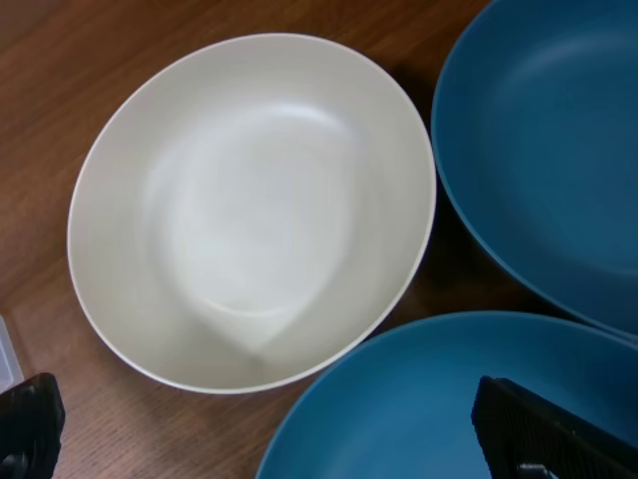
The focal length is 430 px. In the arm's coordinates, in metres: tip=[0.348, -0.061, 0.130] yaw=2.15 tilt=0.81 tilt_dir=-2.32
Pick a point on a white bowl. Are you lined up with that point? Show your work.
White bowl: at (254, 201)
Where the gripper would land, going straight down: (339, 396)
Gap right in the image ~ -0.053 m
Gap up in the image ~ 0.116 m
Image right, in the arm's axes = (cos(yaw), sin(yaw)) = (cos(2.15), sin(2.15)) = (-0.547, 0.837)
Image up, in the arm's axes = (-sin(yaw), cos(yaw)) = (-0.837, -0.547)
Move = gap right * image right + gap up * image up = -0.053 * (-0.547, 0.837) + 0.116 * (-0.837, -0.547) = (-0.068, -0.108) m
Target = tip + move = (0.348, -0.061) + (-0.068, -0.108) = (0.280, -0.169) m
Distance to move = sqrt((-0.068)**2 + (-0.108)**2) = 0.128 m
Lined up (within 0.02 m)? 0.128 >= 0.02, so no
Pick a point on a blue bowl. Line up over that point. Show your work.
Blue bowl: at (570, 112)
Where the gripper would land, going straight down: (339, 396)
Gap right in the image ~ 0.134 m
Gap up in the image ~ 0.152 m
Image right, in the arm's axes = (cos(yaw), sin(yaw)) = (cos(2.15), sin(2.15)) = (-0.547, 0.837)
Image up, in the arm's axes = (-sin(yaw), cos(yaw)) = (-0.837, -0.547)
Move = gap right * image right + gap up * image up = 0.134 * (-0.547, 0.837) + 0.152 * (-0.837, -0.547) = (-0.201, 0.029) m
Target = tip + move = (0.348, -0.061) + (-0.201, 0.029) = (0.147, -0.032) m
Distance to move = sqrt((-0.201)**2 + 0.029**2) = 0.203 m
Lined up before the move (within 0.02 m)? 0.203 >= 0.02, so no
